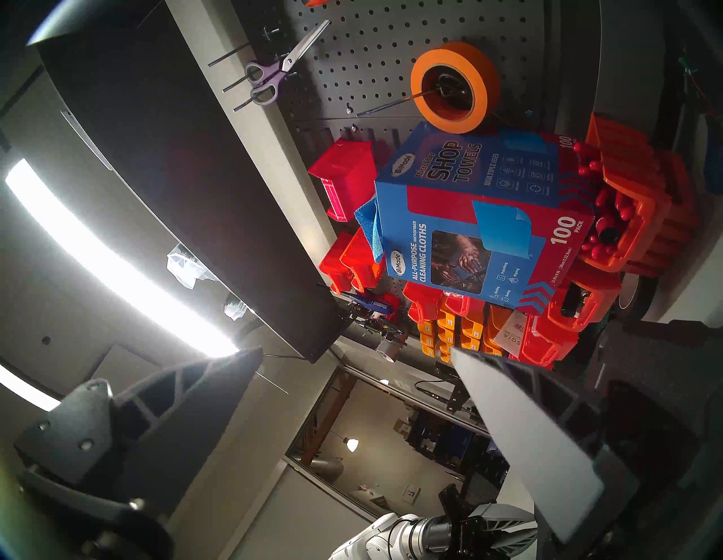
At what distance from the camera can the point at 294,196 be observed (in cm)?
101.4

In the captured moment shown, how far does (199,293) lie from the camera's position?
69.02 inches

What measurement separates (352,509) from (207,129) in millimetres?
2657

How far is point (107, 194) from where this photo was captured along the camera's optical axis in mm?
1189

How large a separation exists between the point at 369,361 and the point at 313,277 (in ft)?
3.810

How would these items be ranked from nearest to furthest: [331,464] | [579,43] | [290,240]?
[579,43] < [290,240] < [331,464]

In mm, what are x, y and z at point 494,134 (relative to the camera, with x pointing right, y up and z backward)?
(188, 196, -351)

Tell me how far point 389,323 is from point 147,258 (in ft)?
4.786

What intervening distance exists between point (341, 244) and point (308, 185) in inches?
11.38

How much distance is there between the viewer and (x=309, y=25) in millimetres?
381

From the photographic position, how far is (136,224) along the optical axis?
4.479 ft

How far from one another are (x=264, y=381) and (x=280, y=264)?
90.33 inches

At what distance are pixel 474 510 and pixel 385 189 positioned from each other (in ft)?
1.371

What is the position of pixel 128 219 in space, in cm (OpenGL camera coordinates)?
(-123.2, 31.3, -131.9)

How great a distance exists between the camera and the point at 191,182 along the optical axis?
0.620m

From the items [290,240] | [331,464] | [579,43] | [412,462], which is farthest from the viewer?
[331,464]

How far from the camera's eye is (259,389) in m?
2.711

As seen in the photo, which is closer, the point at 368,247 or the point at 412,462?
the point at 368,247

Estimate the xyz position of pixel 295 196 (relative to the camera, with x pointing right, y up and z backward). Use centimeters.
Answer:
(-22.6, 30.0, -100.4)

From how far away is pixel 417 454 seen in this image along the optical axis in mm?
4803

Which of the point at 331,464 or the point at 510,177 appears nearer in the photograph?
the point at 510,177

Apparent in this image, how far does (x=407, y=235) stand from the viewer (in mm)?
369

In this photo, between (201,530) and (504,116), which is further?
(201,530)
